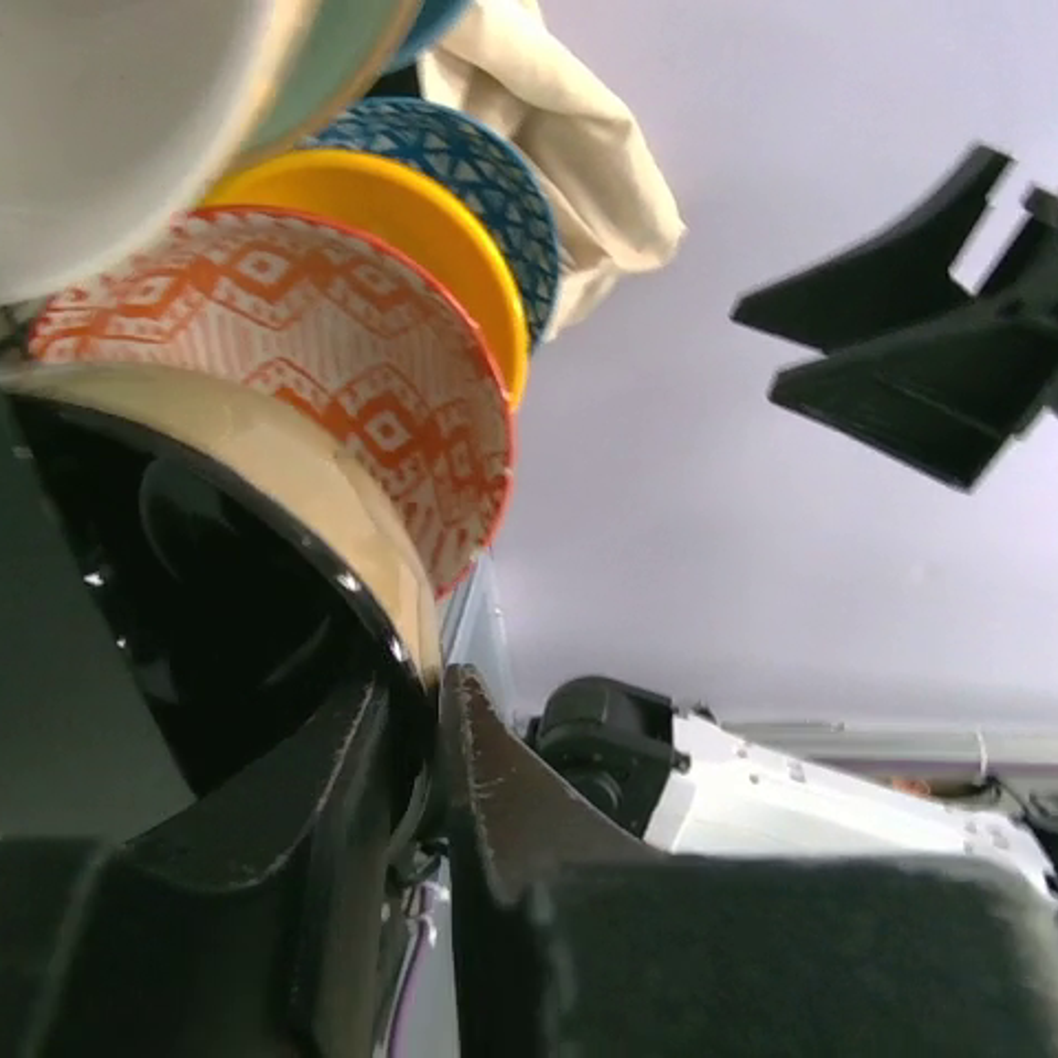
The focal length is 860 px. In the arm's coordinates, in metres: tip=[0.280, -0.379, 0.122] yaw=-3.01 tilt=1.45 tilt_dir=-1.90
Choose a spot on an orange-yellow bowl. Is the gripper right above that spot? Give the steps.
Orange-yellow bowl: at (371, 192)
Where the gripper would land: (152, 683)
Offset right in the image ≈ 0.045 m
Offset up in the image ≈ 0.135 m
Image right, in the arm's axes = (cos(yaw), sin(yaw)) = (cos(-3.01), sin(-3.01)) = (-0.991, -0.131)
Image up, in the arm's axes = (-sin(yaw), cos(yaw)) = (0.131, -0.991)
Move = offset right × image right + offset up × image up = 0.045 × (-0.991, -0.131) + 0.135 × (0.131, -0.991) = (-0.027, -0.140) m
Goal = tip + move = (0.280, -0.379) + (-0.027, -0.140) = (0.253, -0.519) m
Length of the move = √((-0.027)² + (-0.140)²) = 0.143 m
Lined up (within 0.02 m)? 0.143 ≥ 0.02, so no
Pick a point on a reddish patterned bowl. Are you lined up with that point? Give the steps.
Reddish patterned bowl: at (283, 303)
Where the gripper would land: (152, 683)
Offset right in the image ≈ 0.015 m
Offset up in the image ≈ 0.086 m
Image right, in the arm's axes = (cos(yaw), sin(yaw)) = (cos(-3.01), sin(-3.01)) = (-0.991, -0.131)
Image up, in the arm's axes = (-sin(yaw), cos(yaw)) = (0.131, -0.991)
Move = offset right × image right + offset up × image up = 0.015 × (-0.991, -0.131) + 0.086 × (0.131, -0.991) = (-0.004, -0.087) m
Goal = tip + move = (0.280, -0.379) + (-0.004, -0.087) = (0.276, -0.466) m
Length of the move = √((-0.004)² + (-0.087)²) = 0.087 m
Lined up (within 0.02 m)? 0.087 ≥ 0.02, so no
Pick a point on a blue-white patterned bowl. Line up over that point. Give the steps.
Blue-white patterned bowl: at (419, 133)
Where the gripper would land: (152, 683)
Offset right in the image ≈ 0.093 m
Offset up in the image ≈ 0.193 m
Image right, in the arm's axes = (cos(yaw), sin(yaw)) = (cos(-3.01), sin(-3.01)) = (-0.991, -0.131)
Image up, in the arm's axes = (-sin(yaw), cos(yaw)) = (0.131, -0.991)
Move = offset right × image right + offset up × image up = 0.093 × (-0.991, -0.131) + 0.193 × (0.131, -0.991) = (-0.067, -0.203) m
Goal = tip + move = (0.280, -0.379) + (-0.067, -0.203) = (0.213, -0.582) m
Length of the move = √((-0.067)² + (-0.203)²) = 0.214 m
Lined up to begin with (within 0.02 m)? 0.214 ≥ 0.02, so no
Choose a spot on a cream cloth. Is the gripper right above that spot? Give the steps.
Cream cloth: at (499, 67)
Where the gripper would land: (152, 683)
Offset right in the image ≈ 0.173 m
Offset up in the image ≈ 0.293 m
Image right, in the arm's axes = (cos(yaw), sin(yaw)) = (cos(-3.01), sin(-3.01)) = (-0.991, -0.131)
Image up, in the arm's axes = (-sin(yaw), cos(yaw)) = (0.131, -0.991)
Move = offset right × image right + offset up × image up = 0.173 × (-0.991, -0.131) + 0.293 × (0.131, -0.991) = (-0.133, -0.313) m
Goal = tip + move = (0.280, -0.379) + (-0.133, -0.313) = (0.147, -0.692) m
Length of the move = √((-0.133)² + (-0.313)²) = 0.340 m
Lined up (within 0.02 m)? 0.340 ≥ 0.02, so no
